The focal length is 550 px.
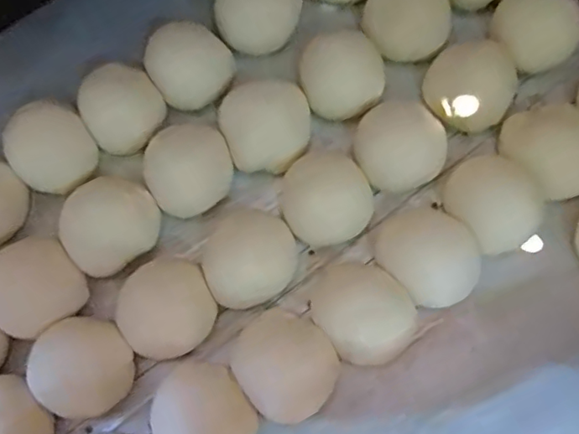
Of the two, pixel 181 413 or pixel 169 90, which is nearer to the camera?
pixel 181 413

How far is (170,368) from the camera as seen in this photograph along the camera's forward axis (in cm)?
51.9

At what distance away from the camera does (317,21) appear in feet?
2.07

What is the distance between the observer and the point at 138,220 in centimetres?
54.0

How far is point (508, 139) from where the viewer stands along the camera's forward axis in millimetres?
557

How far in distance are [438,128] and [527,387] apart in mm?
258

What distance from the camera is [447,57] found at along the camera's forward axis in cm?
56.1

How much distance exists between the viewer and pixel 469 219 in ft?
1.78

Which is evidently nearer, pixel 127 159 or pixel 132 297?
pixel 132 297

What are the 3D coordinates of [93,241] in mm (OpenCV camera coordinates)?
(-193, 24, 542)

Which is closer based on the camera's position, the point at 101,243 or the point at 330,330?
the point at 330,330

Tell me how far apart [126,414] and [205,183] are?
231 mm

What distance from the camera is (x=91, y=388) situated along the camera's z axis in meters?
0.51

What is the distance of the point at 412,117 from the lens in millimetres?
531

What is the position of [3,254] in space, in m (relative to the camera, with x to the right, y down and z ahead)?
(-0.280, 0.037, 0.538)

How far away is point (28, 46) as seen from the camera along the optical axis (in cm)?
62.5

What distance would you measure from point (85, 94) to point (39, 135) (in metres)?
0.06

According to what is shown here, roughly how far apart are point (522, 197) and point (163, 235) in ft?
1.17

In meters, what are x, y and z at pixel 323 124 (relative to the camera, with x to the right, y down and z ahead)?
(0.036, -0.098, 0.582)

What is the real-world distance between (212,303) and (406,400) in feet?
0.67

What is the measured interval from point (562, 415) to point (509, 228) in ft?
0.58
